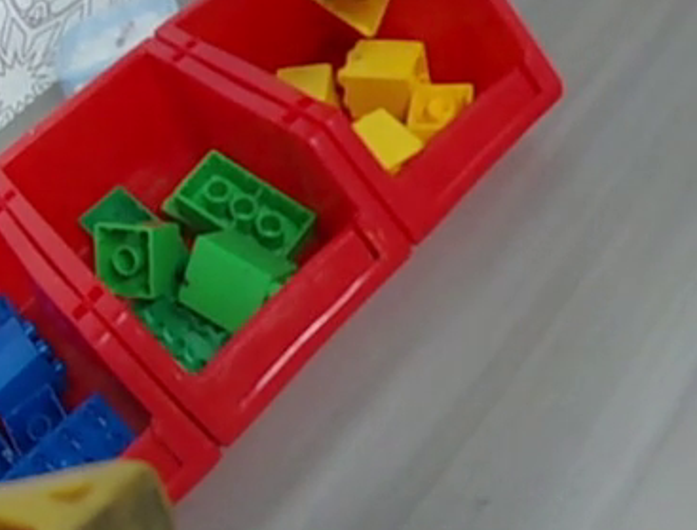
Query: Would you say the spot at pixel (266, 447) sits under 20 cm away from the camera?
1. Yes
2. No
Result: 2. No
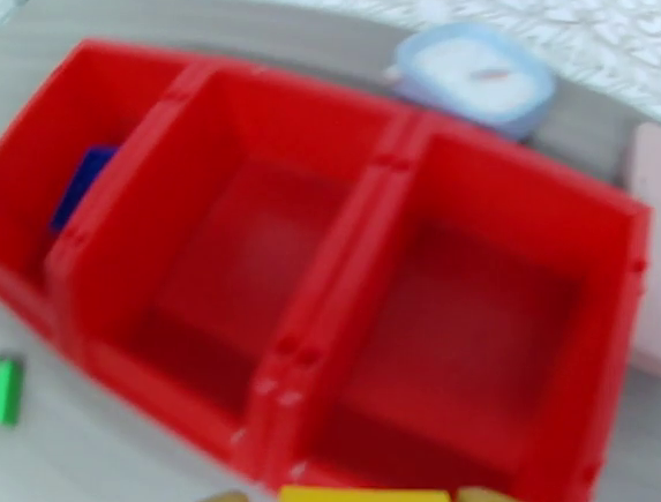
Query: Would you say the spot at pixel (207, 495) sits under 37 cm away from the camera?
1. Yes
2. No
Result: 1. Yes
